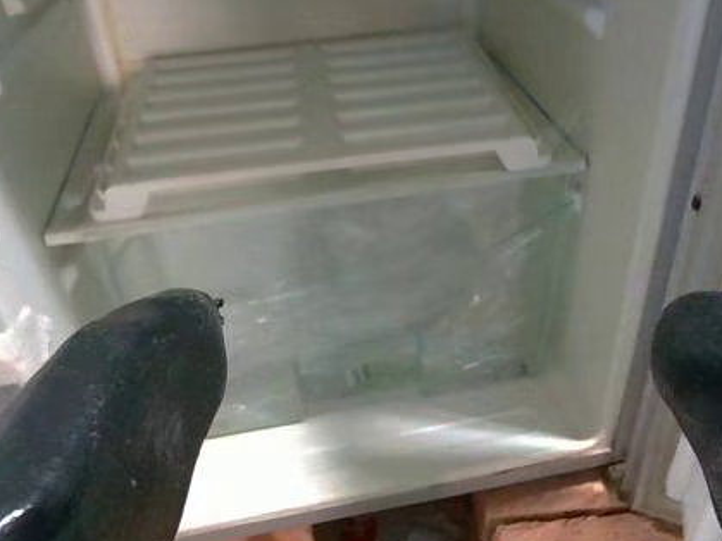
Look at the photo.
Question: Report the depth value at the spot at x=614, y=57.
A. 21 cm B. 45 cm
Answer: B.

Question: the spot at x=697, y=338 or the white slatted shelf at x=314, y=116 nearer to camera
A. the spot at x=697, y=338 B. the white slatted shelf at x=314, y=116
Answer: A.

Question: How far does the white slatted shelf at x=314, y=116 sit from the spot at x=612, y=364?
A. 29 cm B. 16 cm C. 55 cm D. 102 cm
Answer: A.

